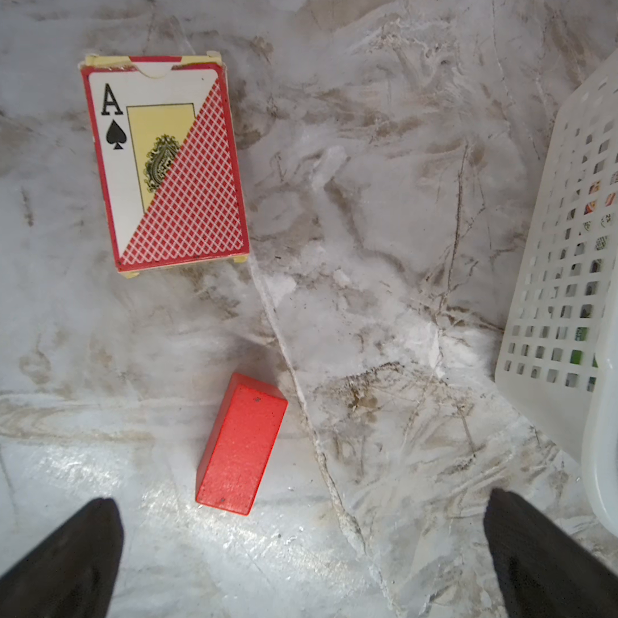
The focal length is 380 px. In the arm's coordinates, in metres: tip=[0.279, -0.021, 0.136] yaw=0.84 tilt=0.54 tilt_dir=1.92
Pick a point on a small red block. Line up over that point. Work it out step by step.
Small red block: pixel (251, 410)
Where the gripper would land: (253, 408)
Offset right in the image ≈ -0.001 m
Offset up in the image ≈ -0.001 m
Image right, in the arm's axes = (cos(yaw), sin(yaw)) = (cos(0.84), sin(0.84)) = (0.667, 0.745)
Image up, in the arm's axes = (-sin(yaw), cos(yaw)) = (-0.745, 0.667)
Move = offset right · image right + offset up · image up = -0.001 · (0.667, 0.745) + (-0.001) · (-0.745, 0.667) = (0.000, -0.001) m
Target = tip + move = (0.279, -0.021) + (0.000, -0.001) = (0.279, -0.022) m
Distance to move = √(0.000² + (-0.001)²) = 0.001 m
Lined up to begin with (within 0.02 m)? 0.001 < 0.02, so yes
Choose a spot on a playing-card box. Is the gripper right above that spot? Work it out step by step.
Playing-card box: pixel (157, 101)
Where the gripper would land: (253, 408)
Offset right in the image ≈ -0.044 m
Offset up in the image ≈ 0.139 m
Image right, in the arm's axes = (cos(yaw), sin(yaw)) = (cos(0.84), sin(0.84)) = (0.667, 0.745)
Image up, in the arm's axes = (-sin(yaw), cos(yaw)) = (-0.745, 0.667)
Move = offset right · image right + offset up · image up = -0.044 · (0.667, 0.745) + 0.139 · (-0.745, 0.667) = (-0.133, 0.060) m
Target = tip + move = (0.279, -0.021) + (-0.133, 0.060) = (0.146, 0.039) m
Distance to move = √((-0.133)² + 0.060²) = 0.146 m
Lined up (within 0.02 m)? 0.146 ≥ 0.02, so no
